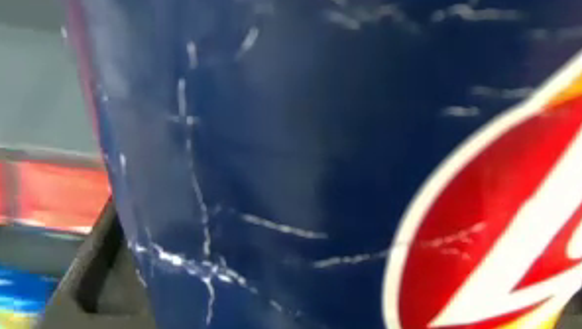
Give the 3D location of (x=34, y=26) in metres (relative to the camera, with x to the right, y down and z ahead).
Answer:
(-0.187, -0.100, 0.462)

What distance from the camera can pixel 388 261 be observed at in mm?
56

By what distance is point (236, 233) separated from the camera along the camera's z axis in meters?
0.057

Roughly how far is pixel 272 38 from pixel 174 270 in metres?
0.031

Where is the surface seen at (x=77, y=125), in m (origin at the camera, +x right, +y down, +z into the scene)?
(-0.134, -0.025, 0.400)

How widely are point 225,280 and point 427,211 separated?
21mm

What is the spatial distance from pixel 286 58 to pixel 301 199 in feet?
0.043

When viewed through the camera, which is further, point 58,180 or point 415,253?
point 58,180

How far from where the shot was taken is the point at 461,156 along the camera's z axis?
49mm

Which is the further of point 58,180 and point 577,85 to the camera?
point 58,180

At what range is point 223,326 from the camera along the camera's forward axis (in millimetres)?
67

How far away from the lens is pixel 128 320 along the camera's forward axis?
82 mm

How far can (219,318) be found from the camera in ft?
0.217

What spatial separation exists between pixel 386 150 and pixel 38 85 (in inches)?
16.40

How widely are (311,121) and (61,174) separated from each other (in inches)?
14.09

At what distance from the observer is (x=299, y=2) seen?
4.1 centimetres

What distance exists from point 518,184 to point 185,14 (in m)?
0.029

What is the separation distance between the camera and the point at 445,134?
0.047 m

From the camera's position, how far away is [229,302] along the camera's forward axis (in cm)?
6.4

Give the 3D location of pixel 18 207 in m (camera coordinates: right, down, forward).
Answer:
(-0.165, 0.026, 0.388)
